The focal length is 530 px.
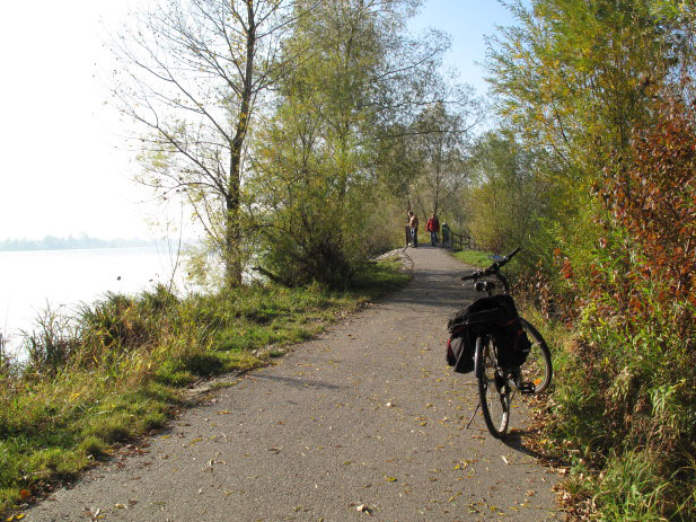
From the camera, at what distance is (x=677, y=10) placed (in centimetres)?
552

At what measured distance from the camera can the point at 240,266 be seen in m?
13.1

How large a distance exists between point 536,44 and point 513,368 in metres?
6.87

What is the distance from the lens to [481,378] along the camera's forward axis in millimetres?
4328

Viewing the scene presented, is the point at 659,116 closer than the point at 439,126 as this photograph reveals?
Yes

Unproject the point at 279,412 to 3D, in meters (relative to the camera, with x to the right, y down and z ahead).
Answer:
(-0.69, 1.52, 5.29)

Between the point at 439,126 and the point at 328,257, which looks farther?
the point at 439,126

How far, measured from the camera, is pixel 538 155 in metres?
10.1

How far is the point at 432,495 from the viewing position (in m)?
3.61

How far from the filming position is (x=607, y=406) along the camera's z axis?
4060 millimetres

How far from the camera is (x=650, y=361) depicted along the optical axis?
13.4 feet

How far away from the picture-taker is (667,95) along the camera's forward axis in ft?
16.9

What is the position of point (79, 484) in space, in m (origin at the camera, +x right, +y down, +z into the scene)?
(-1.95, 1.62, 3.78)

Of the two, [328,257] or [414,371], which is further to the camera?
[328,257]

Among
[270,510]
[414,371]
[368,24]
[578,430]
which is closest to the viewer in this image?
[270,510]

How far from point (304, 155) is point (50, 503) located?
10728 mm

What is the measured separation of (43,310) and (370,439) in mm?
5670

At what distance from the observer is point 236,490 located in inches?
146

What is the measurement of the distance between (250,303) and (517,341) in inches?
290

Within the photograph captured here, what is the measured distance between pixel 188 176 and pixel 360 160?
4.54m

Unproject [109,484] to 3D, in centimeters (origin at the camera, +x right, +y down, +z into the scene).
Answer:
(-173, 162, 379)

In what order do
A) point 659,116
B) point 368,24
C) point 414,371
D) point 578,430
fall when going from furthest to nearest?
1. point 368,24
2. point 414,371
3. point 659,116
4. point 578,430

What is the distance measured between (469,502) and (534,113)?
7.34 meters
